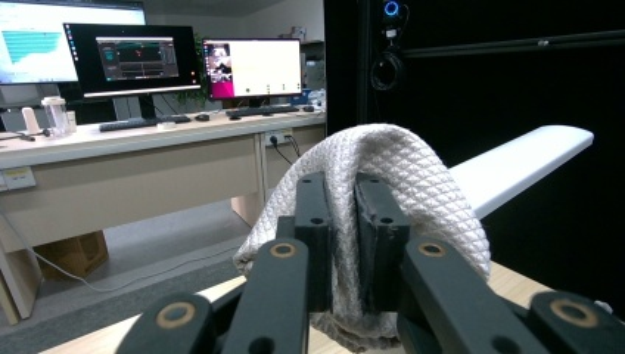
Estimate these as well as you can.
**Question:** what depth is the cloth at (383, 167) at
Answer in metres.
**Answer:** 0.11

**Question:** distance from camera to the spot at (112, 111), in metres?
**Answer:** 4.05

**Question:** The light bar at (524, 162) — depth, in metres?
**Answer:** 0.20

**Question:** When you look at this photo, can you tell me which of the two, the spot at (62, 165) or the spot at (214, 62), is positioned farther away from the camera that took it?
**Answer:** spot at (214, 62)

**Question:** Do you think the spot at (423, 180) or the spot at (56, 148) is closer to the camera?
**Answer:** spot at (423, 180)

**Question:** Which one is farther, camera-wise: the spot at (241, 120) or the spot at (199, 226)?
**Answer:** spot at (199, 226)

**Question:** In the actual world, the cloth at (383, 167) is how far from the light bar at (524, 162), in metres?
**Answer:** 0.14

**Question:** How much distance lies between the spot at (62, 165) and the spot at (199, 226), point to point, in metres?
**Answer:** 0.98

